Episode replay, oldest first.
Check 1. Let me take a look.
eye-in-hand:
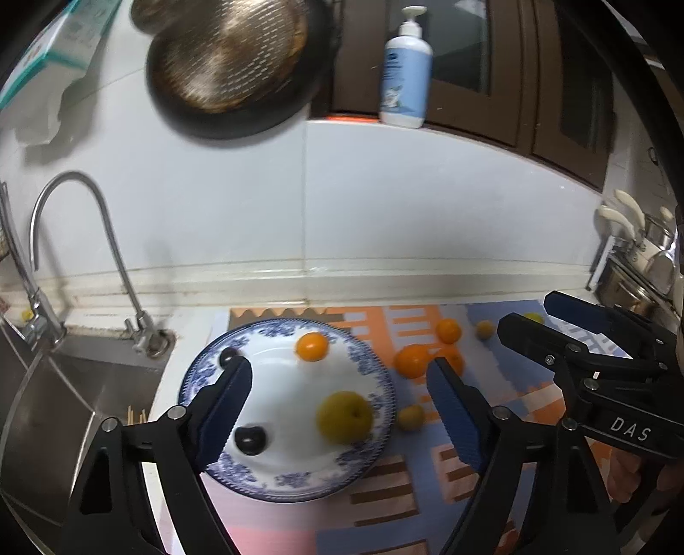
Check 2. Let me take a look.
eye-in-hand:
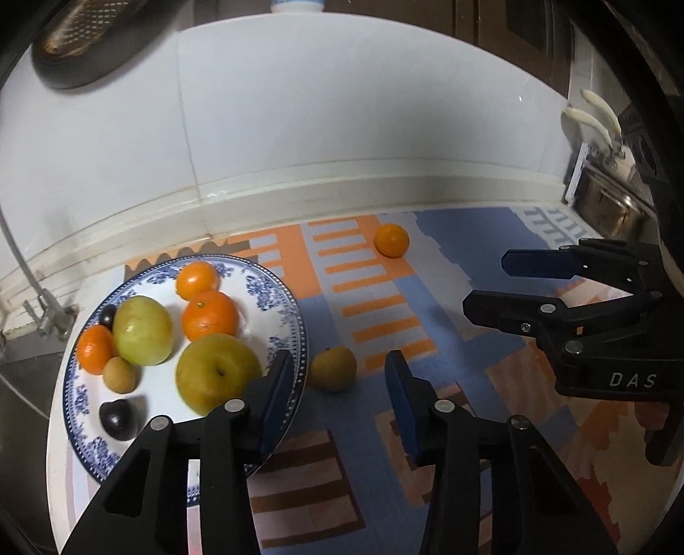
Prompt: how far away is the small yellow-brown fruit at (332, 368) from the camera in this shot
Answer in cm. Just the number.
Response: 14.1

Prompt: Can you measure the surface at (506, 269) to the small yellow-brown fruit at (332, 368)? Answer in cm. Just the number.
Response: 13.2

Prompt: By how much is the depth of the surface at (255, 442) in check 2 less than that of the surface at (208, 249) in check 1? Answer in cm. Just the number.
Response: 26.4

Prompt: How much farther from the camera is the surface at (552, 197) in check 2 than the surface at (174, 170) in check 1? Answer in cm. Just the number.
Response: 15.2

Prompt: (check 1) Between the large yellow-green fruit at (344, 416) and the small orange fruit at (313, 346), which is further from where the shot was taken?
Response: small orange fruit

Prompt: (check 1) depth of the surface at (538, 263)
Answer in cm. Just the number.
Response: 41.5

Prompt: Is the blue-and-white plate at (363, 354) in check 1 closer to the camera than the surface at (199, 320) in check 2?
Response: no

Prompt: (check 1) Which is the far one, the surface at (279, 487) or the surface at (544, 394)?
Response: surface at (544, 394)

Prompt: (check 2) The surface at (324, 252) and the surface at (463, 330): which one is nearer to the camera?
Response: surface at (463, 330)

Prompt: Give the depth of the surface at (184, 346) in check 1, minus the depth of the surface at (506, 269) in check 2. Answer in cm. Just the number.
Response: 13.8

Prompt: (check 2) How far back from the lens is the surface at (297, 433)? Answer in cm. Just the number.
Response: 13.0

